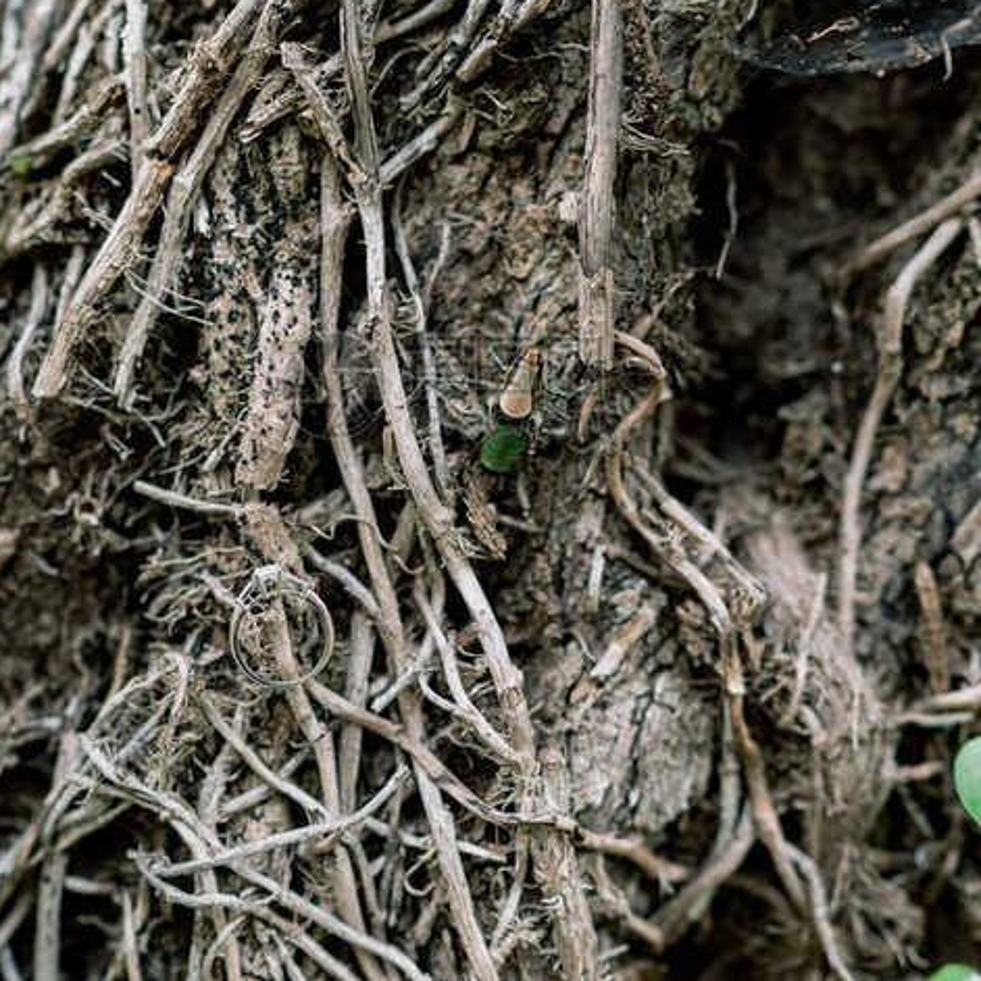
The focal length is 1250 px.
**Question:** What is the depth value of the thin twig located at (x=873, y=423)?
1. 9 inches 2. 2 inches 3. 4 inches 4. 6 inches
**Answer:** 1. 9 inches

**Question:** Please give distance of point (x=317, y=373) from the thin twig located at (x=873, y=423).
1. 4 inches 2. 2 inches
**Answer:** 1. 4 inches

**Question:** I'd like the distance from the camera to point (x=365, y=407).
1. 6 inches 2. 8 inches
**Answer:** 2. 8 inches

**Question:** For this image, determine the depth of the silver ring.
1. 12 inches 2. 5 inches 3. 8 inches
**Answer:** 3. 8 inches

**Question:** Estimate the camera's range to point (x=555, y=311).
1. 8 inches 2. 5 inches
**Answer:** 1. 8 inches

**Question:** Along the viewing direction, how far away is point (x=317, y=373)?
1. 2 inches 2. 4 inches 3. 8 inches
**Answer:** 3. 8 inches

